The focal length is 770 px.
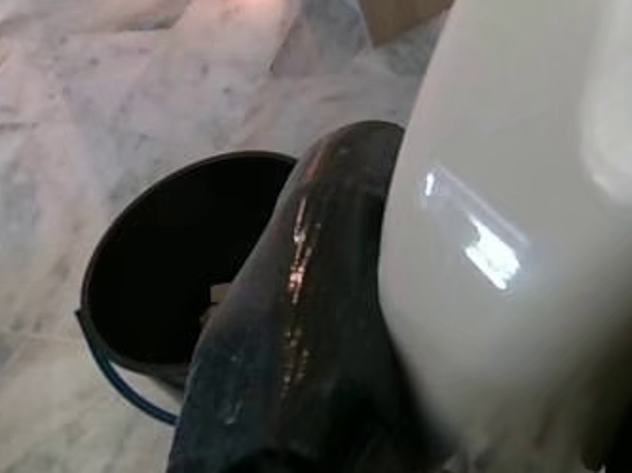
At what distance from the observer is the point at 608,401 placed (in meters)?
0.067

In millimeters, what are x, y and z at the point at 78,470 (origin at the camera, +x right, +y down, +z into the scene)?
(-287, 281, 993)

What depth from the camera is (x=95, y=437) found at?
1.012 metres

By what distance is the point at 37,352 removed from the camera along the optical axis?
113.8 centimetres

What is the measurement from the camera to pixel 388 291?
6.3 centimetres

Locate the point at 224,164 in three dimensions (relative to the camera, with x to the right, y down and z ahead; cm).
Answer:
(-10.2, -8.3, 87.1)

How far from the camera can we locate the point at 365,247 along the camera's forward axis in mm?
64

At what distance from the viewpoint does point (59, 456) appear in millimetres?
1014

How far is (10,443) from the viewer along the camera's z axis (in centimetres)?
105.3

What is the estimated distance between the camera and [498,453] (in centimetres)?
6.6

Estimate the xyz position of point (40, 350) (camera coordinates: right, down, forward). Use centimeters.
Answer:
(-38.8, 15.7, 113.8)

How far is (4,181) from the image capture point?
144.9cm
